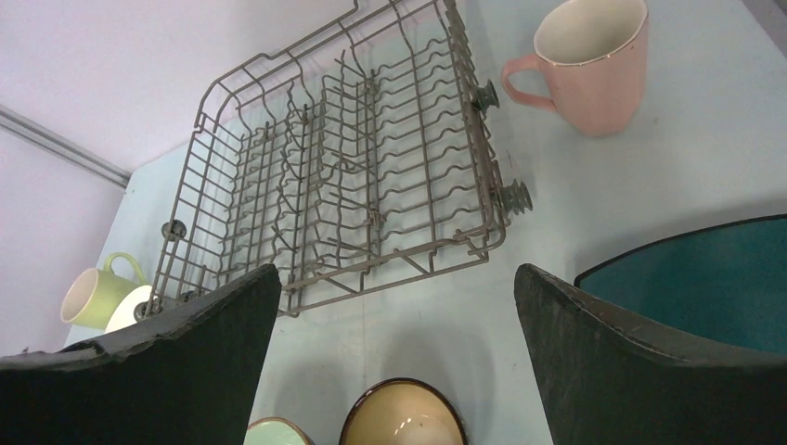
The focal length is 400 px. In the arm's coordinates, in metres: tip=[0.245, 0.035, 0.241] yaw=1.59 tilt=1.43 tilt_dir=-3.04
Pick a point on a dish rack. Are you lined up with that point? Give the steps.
Dish rack: pixel (340, 187)
Where the gripper would land if lowered straight down: (541, 370)
Offset right in the image ≈ -0.219 m
Offset up in the image ≈ 0.253 m
Image right, in the arm's axes = (cos(yaw), sin(yaw)) = (cos(1.59), sin(1.59)) = (-0.019, 1.000)
Image up, in the arm's axes = (-sin(yaw), cos(yaw)) = (-1.000, -0.019)
Move = offset right · image right + offset up · image up = -0.219 · (-0.019, 1.000) + 0.253 · (-1.000, -0.019) = (-0.249, -0.224) m
New position = tip + move = (0.245, 0.035) + (-0.249, -0.224) = (-0.004, -0.189) m
Length of the move = √((-0.249)² + (-0.224)²) = 0.335 m
Lined up (within 0.02 m)? 0.335 ≥ 0.02, so no
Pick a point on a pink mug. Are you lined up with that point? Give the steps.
Pink mug: pixel (597, 42)
Where the gripper would land if lowered straight down: (541, 370)
Offset right in the image ≈ 0.111 m
Offset up in the image ≈ 0.245 m
Image right, in the arm's axes = (cos(yaw), sin(yaw)) = (cos(1.59), sin(1.59)) = (-0.019, 1.000)
Image up, in the arm's axes = (-sin(yaw), cos(yaw)) = (-1.000, -0.019)
Move = offset right · image right + offset up · image up = 0.111 · (-0.019, 1.000) + 0.245 · (-1.000, -0.019) = (-0.247, 0.106) m
New position = tip + move = (0.245, 0.035) + (-0.247, 0.106) = (-0.002, 0.141) m
Length of the move = √((-0.247)² + 0.106²) = 0.269 m
Lined up (within 0.02 m)? 0.269 ≥ 0.02, so no
